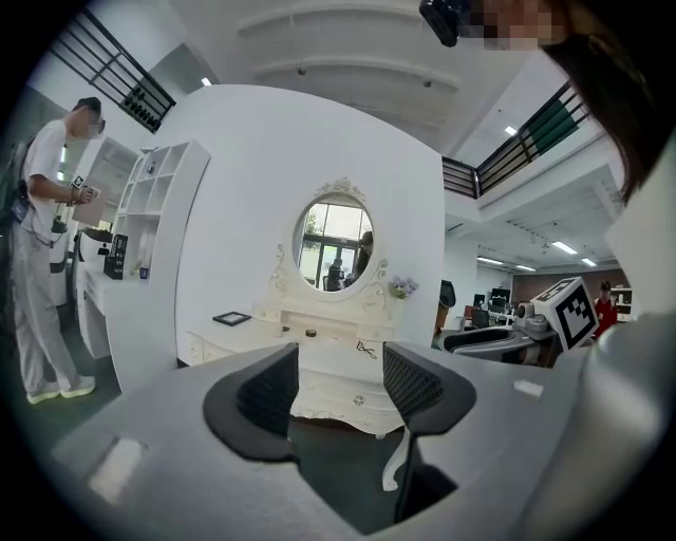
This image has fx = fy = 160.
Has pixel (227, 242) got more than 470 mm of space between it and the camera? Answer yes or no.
yes

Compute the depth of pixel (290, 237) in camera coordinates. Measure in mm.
~876 mm

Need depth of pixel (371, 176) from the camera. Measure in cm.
~90.2 cm

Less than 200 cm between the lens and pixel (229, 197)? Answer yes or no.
yes

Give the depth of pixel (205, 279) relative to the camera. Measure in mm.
~950 mm

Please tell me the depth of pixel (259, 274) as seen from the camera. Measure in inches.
~34.9 in

